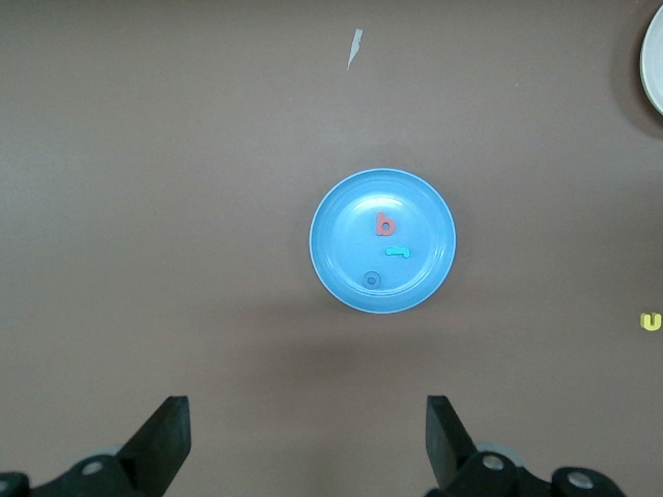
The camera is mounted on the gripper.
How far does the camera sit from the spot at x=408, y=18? Somewhere near 20.9in.
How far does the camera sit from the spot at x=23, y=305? Somewhere near 23.6in.
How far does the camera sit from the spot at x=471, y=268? Somewhere near 22.3in.
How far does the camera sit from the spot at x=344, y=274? Somewhere near 22.3in.
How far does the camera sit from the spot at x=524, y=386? Somewhere near 22.9in.
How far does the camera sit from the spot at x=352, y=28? Somewhere near 21.1in.
